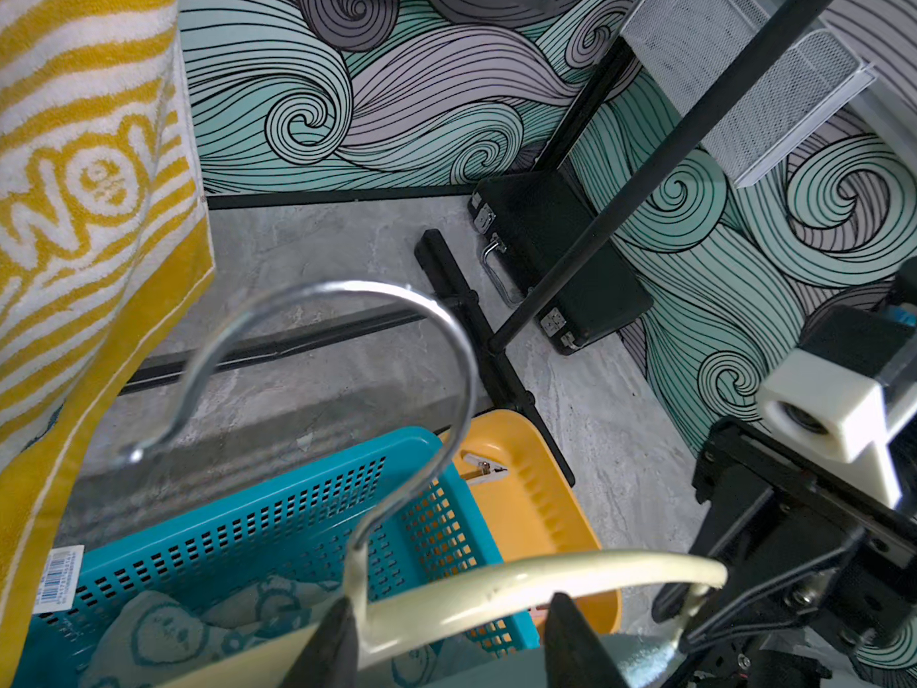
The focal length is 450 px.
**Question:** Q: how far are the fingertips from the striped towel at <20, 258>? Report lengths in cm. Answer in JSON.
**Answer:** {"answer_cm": 21.8}

